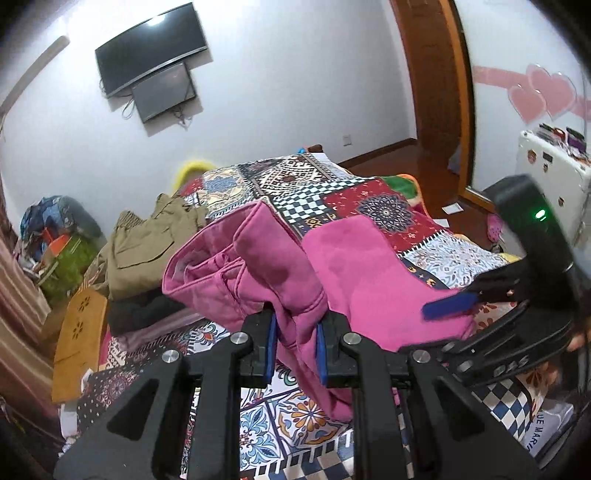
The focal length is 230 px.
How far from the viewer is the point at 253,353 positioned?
6.8 cm

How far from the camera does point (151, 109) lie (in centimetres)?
103.3

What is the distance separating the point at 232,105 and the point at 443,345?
162.9cm

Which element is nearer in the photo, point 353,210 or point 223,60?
point 353,210

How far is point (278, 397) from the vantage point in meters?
0.20

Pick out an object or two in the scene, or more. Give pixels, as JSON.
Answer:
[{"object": "pink pants", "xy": [355, 273]}]

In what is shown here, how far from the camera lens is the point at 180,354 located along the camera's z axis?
6.1cm

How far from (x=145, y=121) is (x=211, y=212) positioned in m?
1.05

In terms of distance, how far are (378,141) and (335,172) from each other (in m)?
1.65

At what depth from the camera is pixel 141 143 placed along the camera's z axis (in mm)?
1162

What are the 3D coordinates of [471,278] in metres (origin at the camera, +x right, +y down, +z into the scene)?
(0.239, 0.055, 0.239)

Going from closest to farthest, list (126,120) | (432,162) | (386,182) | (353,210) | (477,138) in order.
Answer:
1. (353,210)
2. (386,182)
3. (477,138)
4. (126,120)
5. (432,162)

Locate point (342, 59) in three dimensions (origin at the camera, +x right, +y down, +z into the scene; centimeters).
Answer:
(37.6, -144.9, 139.2)

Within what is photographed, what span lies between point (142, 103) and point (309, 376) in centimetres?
158.8

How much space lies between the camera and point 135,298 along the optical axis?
0.982 ft

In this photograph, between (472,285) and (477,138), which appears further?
(477,138)

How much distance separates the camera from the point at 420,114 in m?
1.75

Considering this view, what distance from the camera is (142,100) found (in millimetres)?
973
